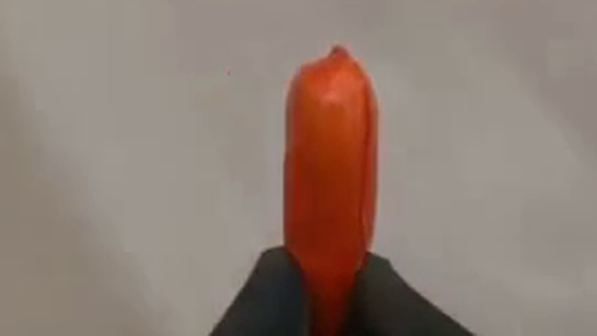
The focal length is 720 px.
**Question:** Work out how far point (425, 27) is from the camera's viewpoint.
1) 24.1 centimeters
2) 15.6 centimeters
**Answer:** 1) 24.1 centimeters

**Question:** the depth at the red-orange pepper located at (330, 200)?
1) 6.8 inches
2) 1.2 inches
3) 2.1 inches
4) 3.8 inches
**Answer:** 4) 3.8 inches

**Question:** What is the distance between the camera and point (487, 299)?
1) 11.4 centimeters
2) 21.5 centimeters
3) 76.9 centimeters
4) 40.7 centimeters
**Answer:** 2) 21.5 centimeters

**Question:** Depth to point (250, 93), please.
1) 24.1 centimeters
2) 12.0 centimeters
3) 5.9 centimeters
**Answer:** 1) 24.1 centimeters

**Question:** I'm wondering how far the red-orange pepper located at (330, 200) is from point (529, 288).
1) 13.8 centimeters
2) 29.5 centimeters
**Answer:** 1) 13.8 centimeters

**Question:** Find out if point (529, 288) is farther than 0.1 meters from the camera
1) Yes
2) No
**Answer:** 1) Yes

